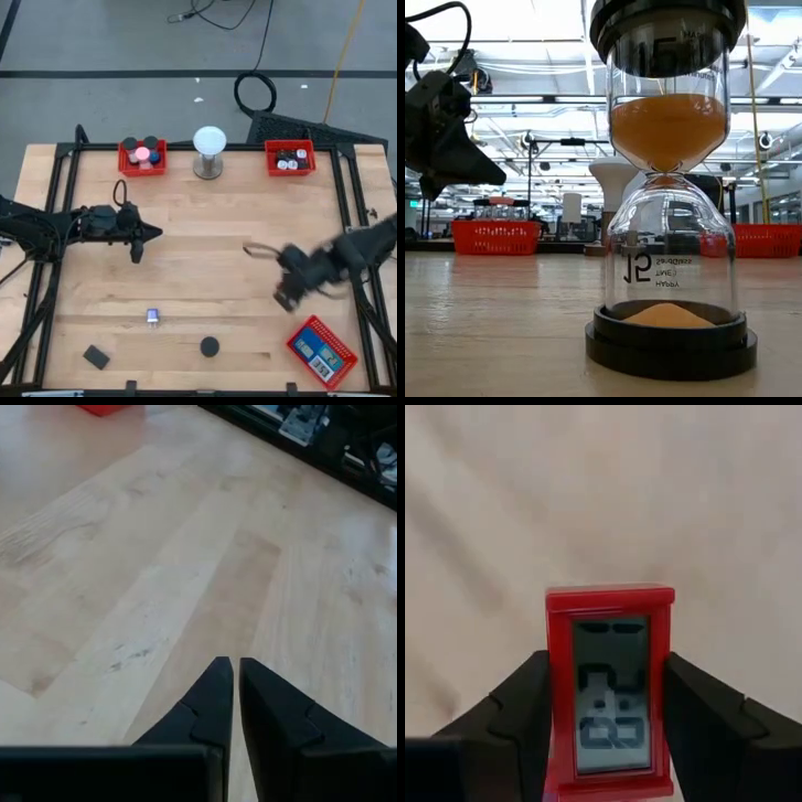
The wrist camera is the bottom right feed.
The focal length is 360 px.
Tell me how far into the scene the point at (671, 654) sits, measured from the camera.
4.1 inches
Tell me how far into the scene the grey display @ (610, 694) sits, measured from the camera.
4.0 inches
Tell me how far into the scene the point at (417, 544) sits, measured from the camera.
9.5 inches
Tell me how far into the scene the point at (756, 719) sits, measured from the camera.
2.7 inches
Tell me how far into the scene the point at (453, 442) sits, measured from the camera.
8.7 inches
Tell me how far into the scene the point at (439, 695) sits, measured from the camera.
10.2 inches
